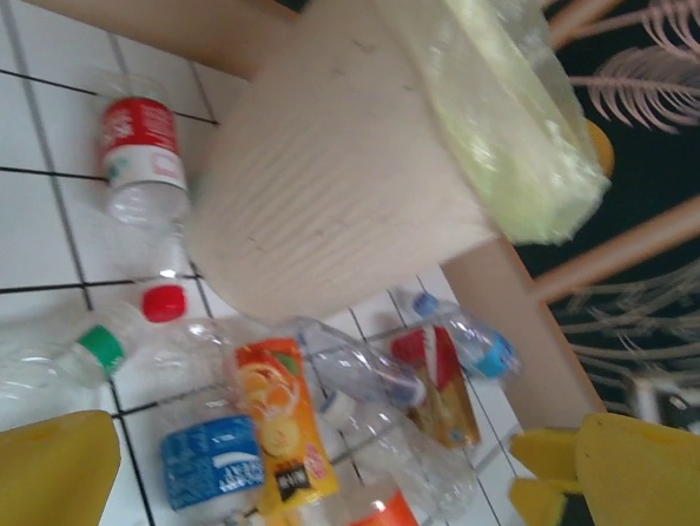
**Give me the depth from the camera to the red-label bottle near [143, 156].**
36.3 centimetres.

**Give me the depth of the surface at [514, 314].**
80.9 centimetres.

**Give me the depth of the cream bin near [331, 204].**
33.5 centimetres.

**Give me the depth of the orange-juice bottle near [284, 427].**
34.1 centimetres.

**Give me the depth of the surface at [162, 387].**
34.5 centimetres.

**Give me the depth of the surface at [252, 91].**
37.0 centimetres.

